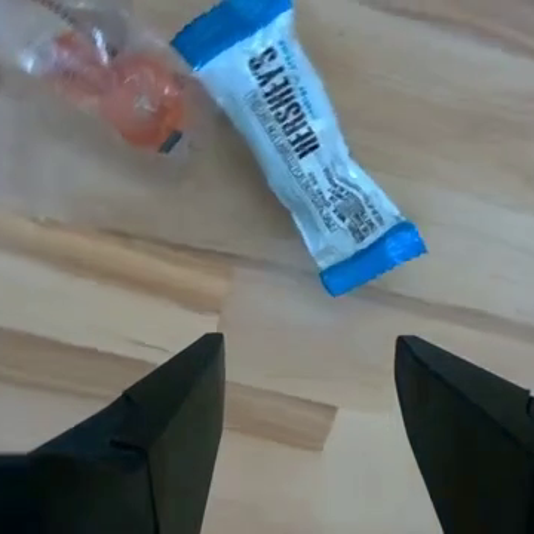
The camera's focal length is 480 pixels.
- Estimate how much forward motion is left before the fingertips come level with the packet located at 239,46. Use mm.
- 44 millimetres
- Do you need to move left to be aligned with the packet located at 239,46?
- yep
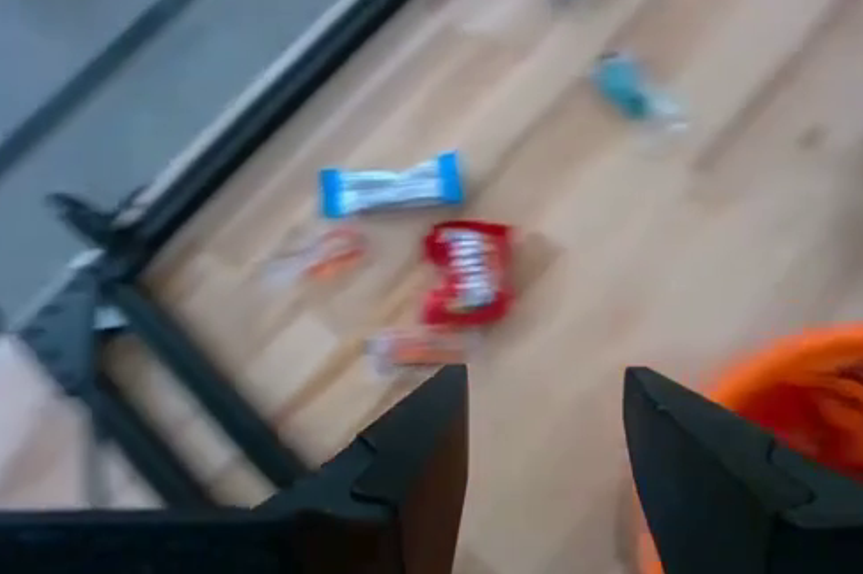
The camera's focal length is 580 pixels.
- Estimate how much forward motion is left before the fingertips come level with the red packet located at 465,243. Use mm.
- 233 millimetres
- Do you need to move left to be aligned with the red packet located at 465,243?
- yep
